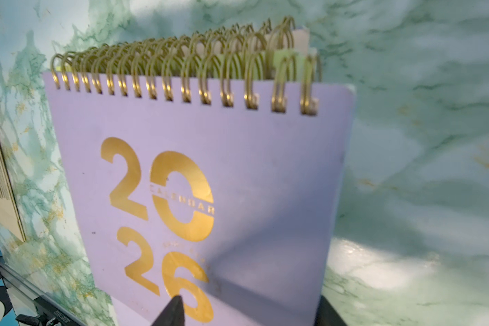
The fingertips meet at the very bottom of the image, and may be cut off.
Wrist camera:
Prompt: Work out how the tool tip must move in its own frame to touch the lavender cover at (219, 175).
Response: About 0 inches left, 2 inches up and 0 inches forward.

